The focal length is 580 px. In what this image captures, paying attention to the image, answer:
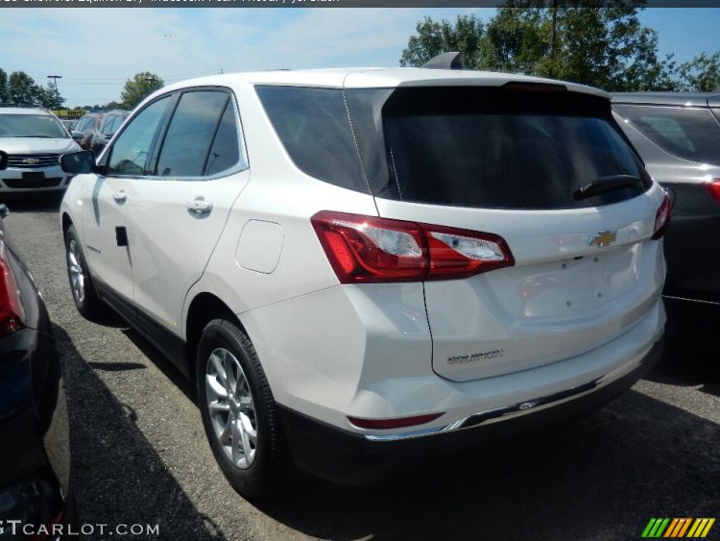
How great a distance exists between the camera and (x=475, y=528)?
2412 mm

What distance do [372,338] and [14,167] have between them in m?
11.0

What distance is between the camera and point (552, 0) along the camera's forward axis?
1767cm

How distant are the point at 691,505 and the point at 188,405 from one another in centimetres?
263

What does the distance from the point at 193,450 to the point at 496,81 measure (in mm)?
2245

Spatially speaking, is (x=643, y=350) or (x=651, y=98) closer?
(x=643, y=350)

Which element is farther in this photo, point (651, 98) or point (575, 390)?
point (651, 98)

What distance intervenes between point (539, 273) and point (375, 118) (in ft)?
2.53

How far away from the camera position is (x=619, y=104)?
4.37m

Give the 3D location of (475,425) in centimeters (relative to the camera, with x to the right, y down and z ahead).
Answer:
(38, 51, 192)

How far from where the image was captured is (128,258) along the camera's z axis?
3.45 metres

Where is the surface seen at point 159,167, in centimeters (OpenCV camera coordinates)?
(-113, -58, 328)

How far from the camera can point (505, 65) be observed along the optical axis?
24.3 m

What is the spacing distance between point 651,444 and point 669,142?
6.80 feet

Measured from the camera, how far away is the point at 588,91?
2.51 metres

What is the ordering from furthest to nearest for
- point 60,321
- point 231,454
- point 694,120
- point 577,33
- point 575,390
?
point 577,33, point 60,321, point 694,120, point 231,454, point 575,390

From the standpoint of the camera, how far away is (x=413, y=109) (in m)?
2.04

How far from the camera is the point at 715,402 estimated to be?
11.6 feet

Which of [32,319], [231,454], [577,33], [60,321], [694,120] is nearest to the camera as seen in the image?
[32,319]

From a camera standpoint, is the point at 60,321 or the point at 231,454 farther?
the point at 60,321

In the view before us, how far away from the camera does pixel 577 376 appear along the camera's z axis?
7.02 ft

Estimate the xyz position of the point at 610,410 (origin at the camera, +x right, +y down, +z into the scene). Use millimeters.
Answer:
(1468, 823, 3410)

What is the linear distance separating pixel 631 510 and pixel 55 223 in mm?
9452
